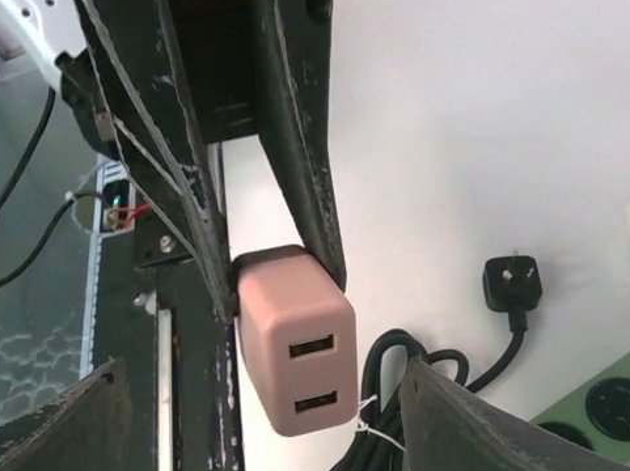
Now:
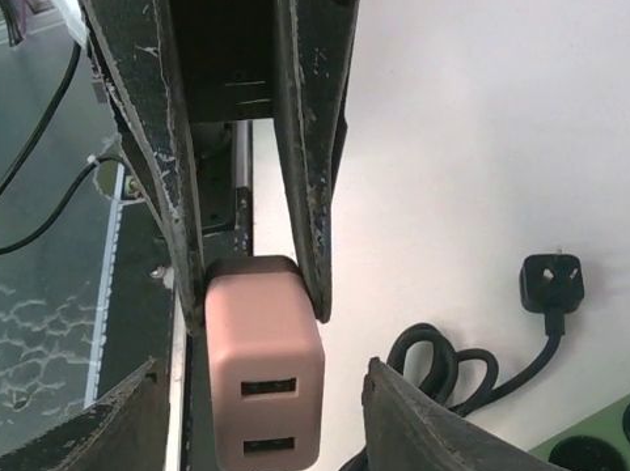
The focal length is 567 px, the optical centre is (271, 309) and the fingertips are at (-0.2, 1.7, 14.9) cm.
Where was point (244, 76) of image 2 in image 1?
[231, 100]
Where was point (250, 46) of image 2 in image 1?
[234, 74]
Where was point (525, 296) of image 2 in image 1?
[489, 297]
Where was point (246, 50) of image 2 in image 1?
[231, 78]
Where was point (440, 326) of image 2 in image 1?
[412, 331]
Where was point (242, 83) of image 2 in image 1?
[230, 106]
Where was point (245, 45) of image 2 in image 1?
[229, 74]
